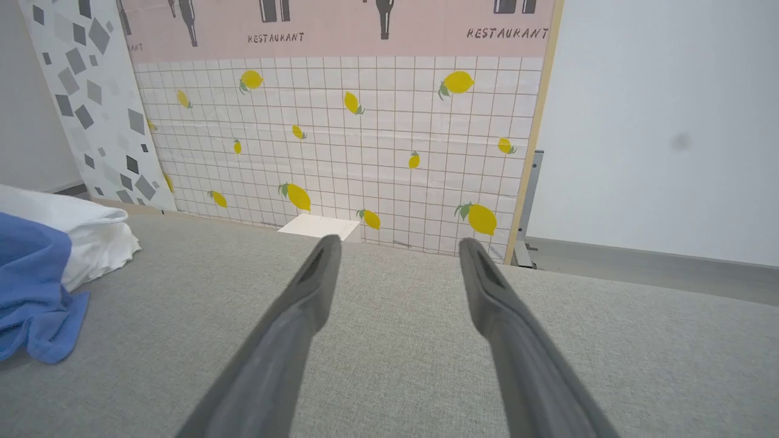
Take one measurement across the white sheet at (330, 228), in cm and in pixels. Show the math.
Actual size ≈ 23.1 cm
Opposite edges: (288, 222), (358, 232)
Size in the image = √((358 − 288)² + (232 − 222)²) = 71 px
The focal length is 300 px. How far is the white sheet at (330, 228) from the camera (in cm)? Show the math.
Depth = focal length × actual size ÷ size in the image = 300 × 23.1 ÷ 71 = 97.6 cm
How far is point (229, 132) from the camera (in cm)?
96.7
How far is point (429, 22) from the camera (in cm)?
69.2
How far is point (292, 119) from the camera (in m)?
0.887
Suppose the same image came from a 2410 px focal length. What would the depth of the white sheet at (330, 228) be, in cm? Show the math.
Depth = focal length × actual size ÷ size in the image = 2410 × 23.1 ÷ 71 = 784.1 cm
